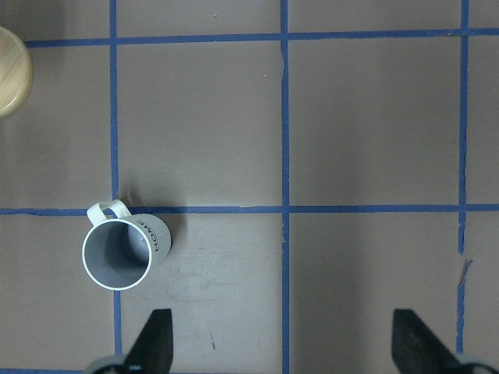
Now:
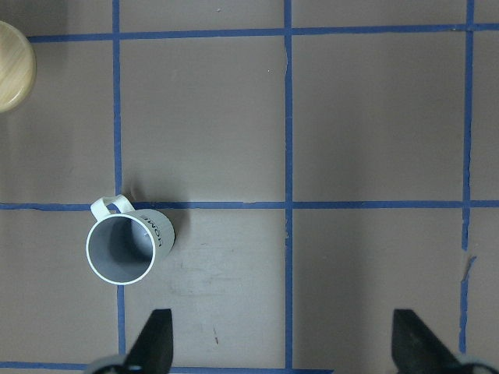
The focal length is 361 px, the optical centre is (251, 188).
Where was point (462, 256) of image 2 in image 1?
[459, 260]
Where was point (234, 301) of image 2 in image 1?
[231, 306]
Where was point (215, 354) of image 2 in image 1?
[212, 360]
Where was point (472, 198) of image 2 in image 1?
[467, 202]
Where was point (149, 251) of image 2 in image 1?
[145, 256]
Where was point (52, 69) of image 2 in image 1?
[49, 74]
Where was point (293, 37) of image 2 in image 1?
[289, 41]
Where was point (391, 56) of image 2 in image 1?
[386, 61]
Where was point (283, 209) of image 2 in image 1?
[280, 214]
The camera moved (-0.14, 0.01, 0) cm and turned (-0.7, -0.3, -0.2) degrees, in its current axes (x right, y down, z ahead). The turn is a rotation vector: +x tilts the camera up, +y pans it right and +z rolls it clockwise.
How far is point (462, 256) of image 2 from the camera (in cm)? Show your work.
Same point in image 1: (459, 260)
Lens distortion: small
Without the rotation = (459, 260) rotated by (0.7, 0.3, 0.2) degrees = (461, 256)
Parallax in x = 461 − 462 = -1 px, too small to triangulate
Depth by eye ≈ 49.4 cm
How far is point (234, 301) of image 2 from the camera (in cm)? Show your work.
Same point in image 1: (231, 306)
Lens distortion: small
Without the rotation = (231, 306) rotated by (0.7, 0.3, 0.2) degrees = (233, 301)
Parallax in x = 233 − 234 = -1 px, too small to triangulate
Depth by eye ≈ 51.3 cm
